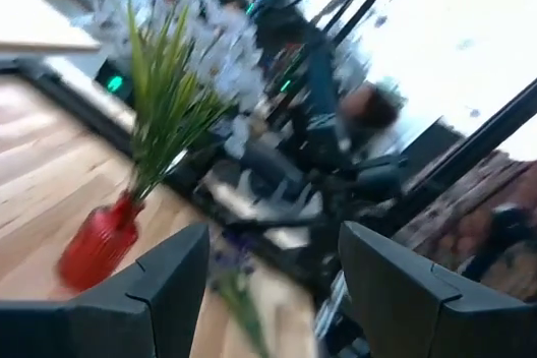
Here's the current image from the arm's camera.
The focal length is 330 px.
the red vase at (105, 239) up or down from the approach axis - down
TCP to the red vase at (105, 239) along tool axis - 20.2 cm
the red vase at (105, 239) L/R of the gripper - left
